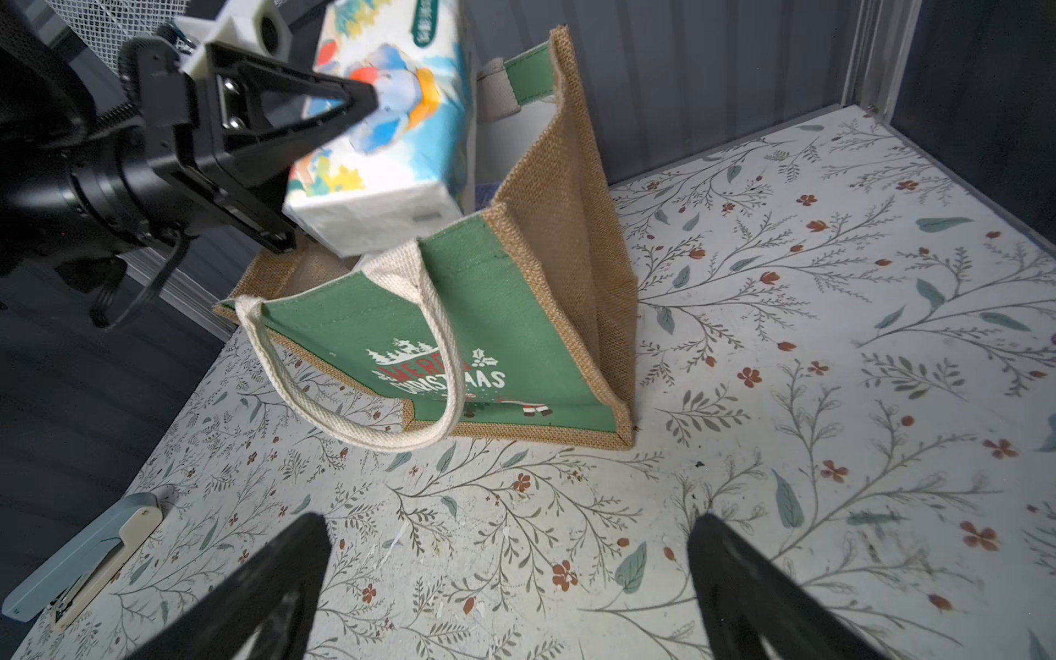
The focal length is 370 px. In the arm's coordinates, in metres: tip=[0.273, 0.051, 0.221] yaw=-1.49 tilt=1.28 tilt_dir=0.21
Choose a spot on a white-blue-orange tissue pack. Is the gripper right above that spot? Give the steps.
White-blue-orange tissue pack: at (389, 177)
Going straight down, the gripper lands at: (646, 648)
Error right in the picture: about -0.048 m
Error up in the picture: about 0.145 m
Picture right, in the arm's axes = (cos(yaw), sin(yaw)) = (cos(-1.49), sin(-1.49)) = (0.081, -0.997)
Picture up, in the arm's axes = (-sin(yaw), cos(yaw)) = (0.997, 0.081)
Move = error right * picture right + error up * picture up = -0.048 * (0.081, -0.997) + 0.145 * (0.997, 0.081) = (0.141, 0.060) m
Target = tip + move = (0.273, 0.051) + (0.141, 0.060) = (0.414, 0.111) m
Distance to move = sqrt(0.141^2 + 0.060^2) = 0.153 m
Lined up (within 0.02 m)? 0.153 >= 0.02, so no
